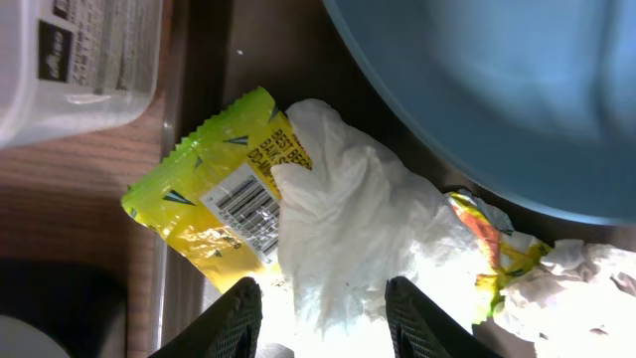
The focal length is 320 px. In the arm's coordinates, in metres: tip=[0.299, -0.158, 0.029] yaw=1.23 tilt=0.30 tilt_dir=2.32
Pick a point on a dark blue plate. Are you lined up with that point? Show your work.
Dark blue plate: pixel (497, 90)
Spot straight below the gripper: (317, 294)
Gap right in the picture ≈ 0.073 m
Gap up in the picture ≈ 0.062 m
Picture right, in the arm's axes = (cos(yaw), sin(yaw)) = (cos(1.23), sin(1.23)) = (0.334, 0.942)
Picture up, in the arm's axes = (-sin(yaw), cos(yaw)) = (-0.942, 0.334)
Move = gap right * picture right + gap up * picture up = 0.073 * (0.334, 0.942) + 0.062 * (-0.942, 0.334) = (-0.034, 0.089) m
New position = tip + move = (0.299, -0.158) + (-0.034, 0.089) = (0.265, -0.069) m
Length of the move = sqrt((-0.034)^2 + 0.089^2) = 0.095 m
Lined up (within 0.02 m)? 0.095 >= 0.02, so no
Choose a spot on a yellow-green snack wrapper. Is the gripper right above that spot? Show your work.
Yellow-green snack wrapper: pixel (214, 189)
Spot straight below the gripper: (317, 294)
Gap right in the picture ≈ -0.030 m
Gap up in the picture ≈ 0.030 m
Picture right, in the arm's axes = (cos(yaw), sin(yaw)) = (cos(1.23), sin(1.23)) = (0.334, 0.942)
Picture up, in the arm's axes = (-sin(yaw), cos(yaw)) = (-0.942, 0.334)
Move = gap right * picture right + gap up * picture up = -0.030 * (0.334, 0.942) + 0.030 * (-0.942, 0.334) = (-0.038, -0.018) m
New position = tip + move = (0.299, -0.158) + (-0.038, -0.018) = (0.261, -0.176) m
Length of the move = sqrt((-0.038)^2 + (-0.018)^2) = 0.042 m
Lined up (within 0.02 m)? 0.042 >= 0.02, so no
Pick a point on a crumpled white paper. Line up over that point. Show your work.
Crumpled white paper: pixel (348, 219)
Spot straight below the gripper: (317, 294)
Gap right in the picture ≈ 0.009 m
Gap up in the picture ≈ 0.022 m
Picture right, in the arm's axes = (cos(yaw), sin(yaw)) = (cos(1.23), sin(1.23)) = (0.334, 0.942)
Picture up, in the arm's axes = (-sin(yaw), cos(yaw)) = (-0.942, 0.334)
Move = gap right * picture right + gap up * picture up = 0.009 * (0.334, 0.942) + 0.022 * (-0.942, 0.334) = (-0.018, 0.016) m
New position = tip + move = (0.299, -0.158) + (-0.018, 0.016) = (0.281, -0.142) m
Length of the move = sqrt((-0.018)^2 + 0.016^2) = 0.024 m
Already lined up (within 0.02 m)? 0.024 >= 0.02, so no
